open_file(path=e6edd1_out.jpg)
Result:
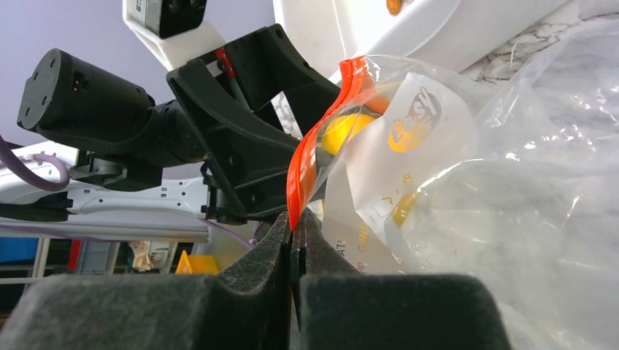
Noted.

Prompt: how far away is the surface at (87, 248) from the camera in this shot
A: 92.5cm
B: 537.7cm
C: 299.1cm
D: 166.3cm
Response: D

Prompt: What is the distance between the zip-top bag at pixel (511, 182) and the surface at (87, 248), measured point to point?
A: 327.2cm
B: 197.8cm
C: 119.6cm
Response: B

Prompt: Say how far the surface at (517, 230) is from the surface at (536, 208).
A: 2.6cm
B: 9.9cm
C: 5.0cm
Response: A

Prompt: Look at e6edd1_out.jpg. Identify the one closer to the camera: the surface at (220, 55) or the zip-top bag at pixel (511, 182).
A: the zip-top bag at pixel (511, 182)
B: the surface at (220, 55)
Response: B

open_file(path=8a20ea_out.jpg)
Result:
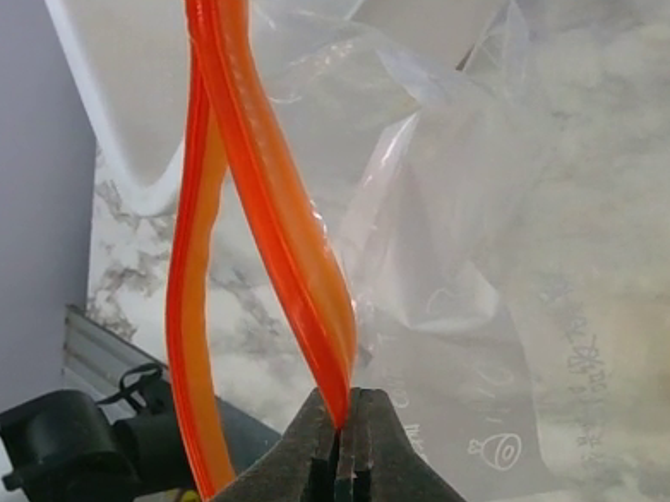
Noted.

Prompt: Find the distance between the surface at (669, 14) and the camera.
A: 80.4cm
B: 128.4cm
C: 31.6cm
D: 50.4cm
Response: C

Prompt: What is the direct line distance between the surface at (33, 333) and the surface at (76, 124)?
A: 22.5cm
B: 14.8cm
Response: A

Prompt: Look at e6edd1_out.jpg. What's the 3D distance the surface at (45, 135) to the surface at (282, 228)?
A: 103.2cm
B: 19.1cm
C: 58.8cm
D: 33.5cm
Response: B

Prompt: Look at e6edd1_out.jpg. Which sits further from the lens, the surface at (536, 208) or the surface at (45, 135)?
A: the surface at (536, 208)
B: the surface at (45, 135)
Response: A

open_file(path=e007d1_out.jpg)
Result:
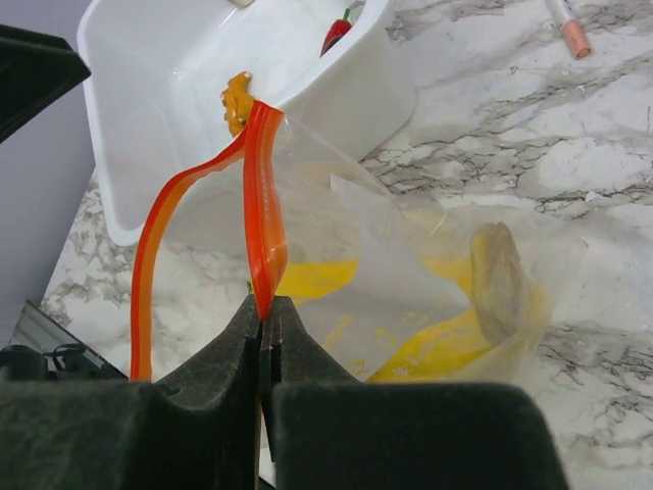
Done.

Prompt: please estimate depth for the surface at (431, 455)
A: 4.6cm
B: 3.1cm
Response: B

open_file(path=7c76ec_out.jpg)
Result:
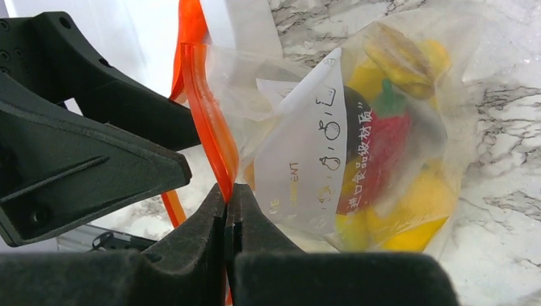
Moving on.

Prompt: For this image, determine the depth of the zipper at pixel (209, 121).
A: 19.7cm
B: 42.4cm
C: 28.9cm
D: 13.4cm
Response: D

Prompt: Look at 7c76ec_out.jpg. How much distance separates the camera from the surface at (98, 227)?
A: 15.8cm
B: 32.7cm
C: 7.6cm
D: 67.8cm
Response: D

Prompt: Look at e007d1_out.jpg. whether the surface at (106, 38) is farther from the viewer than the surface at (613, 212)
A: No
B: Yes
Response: B

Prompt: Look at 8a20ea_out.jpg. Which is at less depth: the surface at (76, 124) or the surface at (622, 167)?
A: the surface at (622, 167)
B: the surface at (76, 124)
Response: A

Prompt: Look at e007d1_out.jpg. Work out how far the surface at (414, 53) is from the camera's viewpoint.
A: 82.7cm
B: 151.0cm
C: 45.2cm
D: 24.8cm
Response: C

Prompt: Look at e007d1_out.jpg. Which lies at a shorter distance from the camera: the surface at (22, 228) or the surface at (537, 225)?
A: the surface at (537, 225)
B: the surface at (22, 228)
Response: A

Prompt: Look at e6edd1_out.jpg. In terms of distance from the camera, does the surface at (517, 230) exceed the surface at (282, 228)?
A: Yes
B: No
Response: A

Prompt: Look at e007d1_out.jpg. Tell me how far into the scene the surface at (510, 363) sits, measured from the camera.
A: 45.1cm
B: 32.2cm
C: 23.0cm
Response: B

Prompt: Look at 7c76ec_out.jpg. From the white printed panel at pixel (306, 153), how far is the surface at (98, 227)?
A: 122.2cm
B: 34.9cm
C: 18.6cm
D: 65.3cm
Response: D

